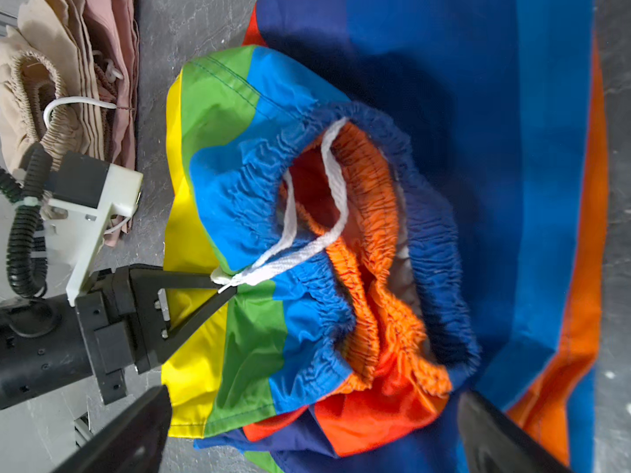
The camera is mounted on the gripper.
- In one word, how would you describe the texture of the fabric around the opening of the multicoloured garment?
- Gathered
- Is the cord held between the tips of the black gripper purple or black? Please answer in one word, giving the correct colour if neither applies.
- White
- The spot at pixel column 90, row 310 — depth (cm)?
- Roughly 17.2 cm
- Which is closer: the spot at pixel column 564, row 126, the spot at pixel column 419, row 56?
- The spot at pixel column 564, row 126
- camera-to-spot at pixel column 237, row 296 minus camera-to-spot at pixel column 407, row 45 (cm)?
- Roughly 3.0 cm
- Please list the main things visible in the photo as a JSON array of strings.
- ["multicoloured garment", "drawstring", "black gripper", "coiled cable", "beige fabric", "pink fabric", "grey surface"]
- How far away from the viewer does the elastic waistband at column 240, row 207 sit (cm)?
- Roughly 12.7 cm
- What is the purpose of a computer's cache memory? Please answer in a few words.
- Fast access to frequently used data
